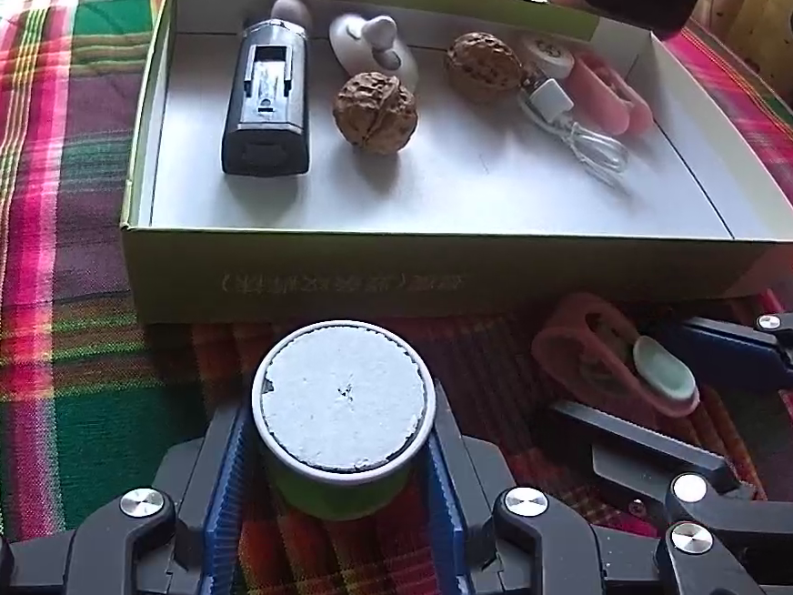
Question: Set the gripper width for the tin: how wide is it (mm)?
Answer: 33

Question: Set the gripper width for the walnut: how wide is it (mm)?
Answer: 28

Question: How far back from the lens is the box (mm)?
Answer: 131

